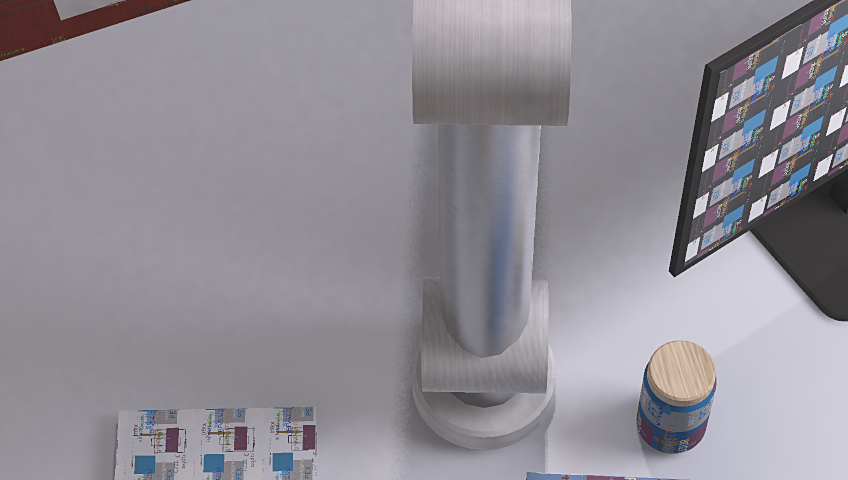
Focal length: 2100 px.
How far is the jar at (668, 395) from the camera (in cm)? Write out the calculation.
True size ≈ 6.1 cm
Edge pixels: (641, 390), (711, 403)
Size in pixels = √((711 − 641)² + (403 − 390)²) = 71 px
Distance = focal length × true size ÷ size in pixels = 2100 × 6.1 ÷ 71 = 180.4 cm
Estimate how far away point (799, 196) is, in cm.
185.6
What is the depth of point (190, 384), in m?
1.925
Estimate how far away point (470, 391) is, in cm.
182.6
